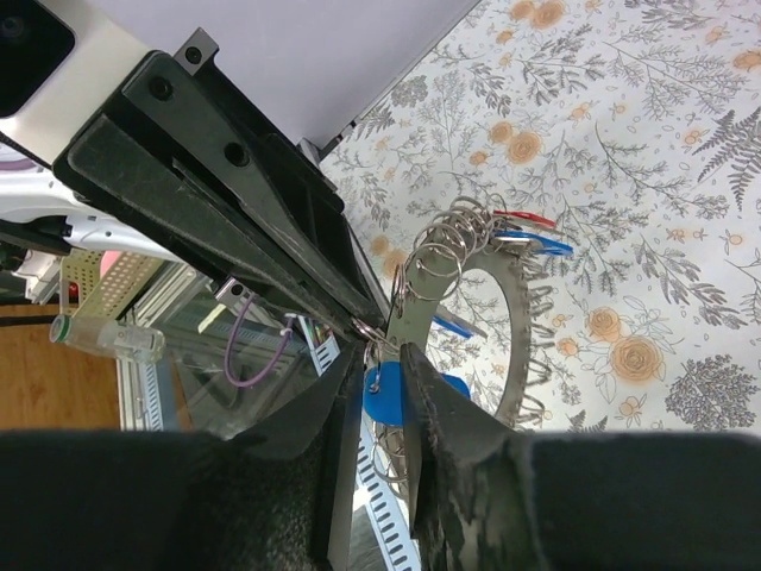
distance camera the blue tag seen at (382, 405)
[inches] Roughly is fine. 6
